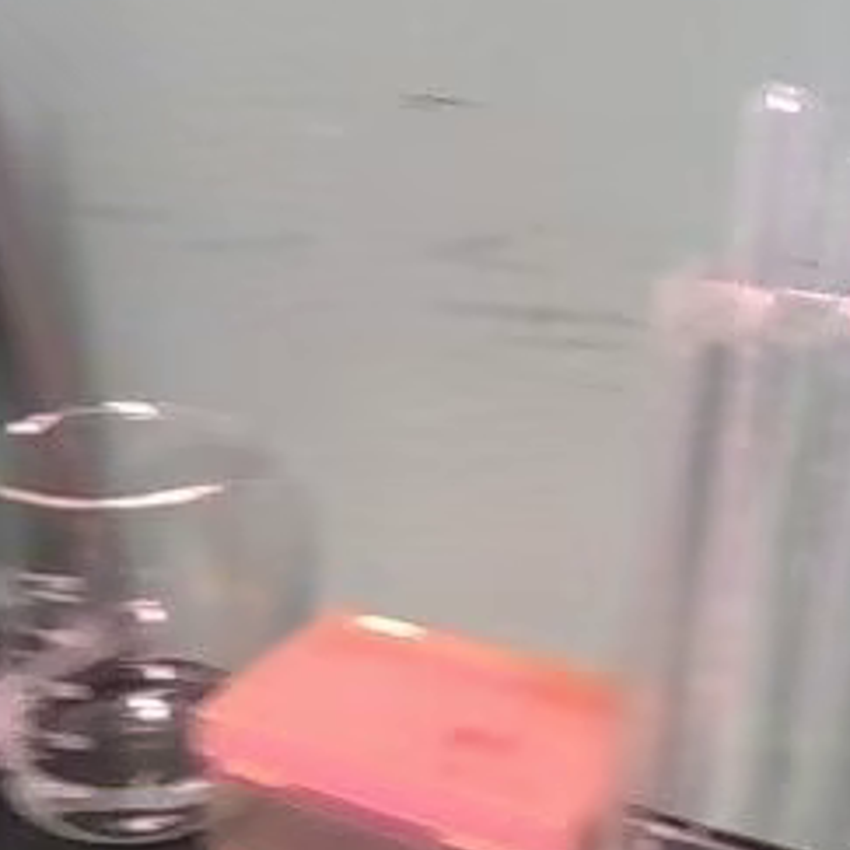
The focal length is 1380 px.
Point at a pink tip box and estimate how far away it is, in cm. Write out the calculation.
Position in the image: (425, 781)
Endpoints: (202, 709), (597, 840)
Size in pixels = sqrt((597 - 202)**2 + (840 - 709)**2) = 416 px
True size ~ 11.8 cm
Distance from the camera = focal length * true size / size in pixels = 1380 * 11.8 / 416 = 39.1 cm
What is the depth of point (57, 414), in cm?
45.9
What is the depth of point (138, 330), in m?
0.485
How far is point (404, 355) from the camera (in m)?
0.438
